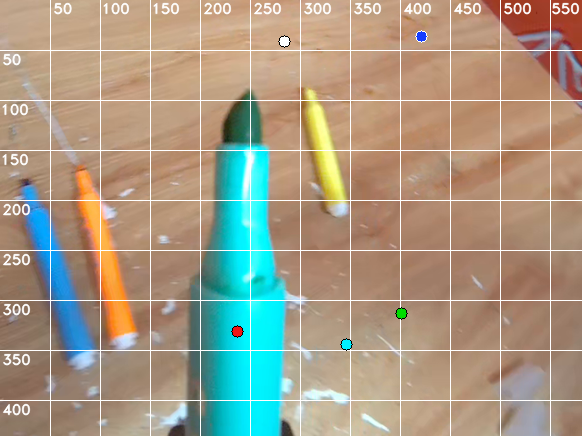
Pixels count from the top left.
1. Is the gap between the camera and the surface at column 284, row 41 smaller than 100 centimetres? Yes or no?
Yes.
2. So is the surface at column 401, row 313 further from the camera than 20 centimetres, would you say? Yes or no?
Yes.
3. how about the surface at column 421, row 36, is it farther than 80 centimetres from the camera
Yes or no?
No.
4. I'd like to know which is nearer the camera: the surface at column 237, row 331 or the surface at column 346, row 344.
The surface at column 237, row 331.
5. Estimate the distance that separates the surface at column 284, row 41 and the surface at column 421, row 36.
Approx. 17.6 centimetres.
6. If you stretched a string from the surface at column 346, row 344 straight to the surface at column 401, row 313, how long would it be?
Approx. 5.4 centimetres.
